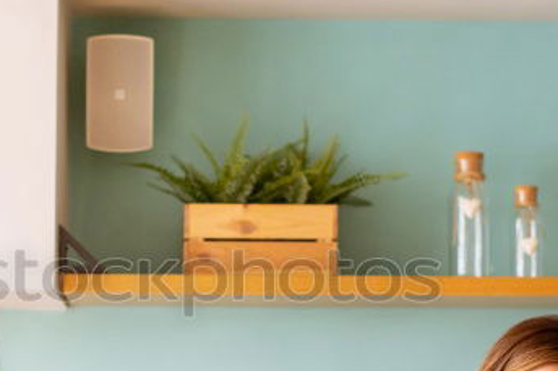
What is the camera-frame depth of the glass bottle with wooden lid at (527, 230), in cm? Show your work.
Edges: (527, 184), (527, 277)
Real size parallel to the image plane ~ 20.7 cm
Size in the image = 277 - 184 = 93 px
Focal length ~ 1420 px
Depth = focal length * real size / size in the image = 1420 * 20.7 / 93 = 316.1 cm
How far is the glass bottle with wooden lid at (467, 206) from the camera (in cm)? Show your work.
Edges: (469, 150), (469, 276)
Real size parallel to the image plane ~ 28.1 cm
Size in the image = 276 - 150 = 126 px
Depth = focal length * real size / size in the image = 1420 * 28.1 / 126 = 316.7 cm
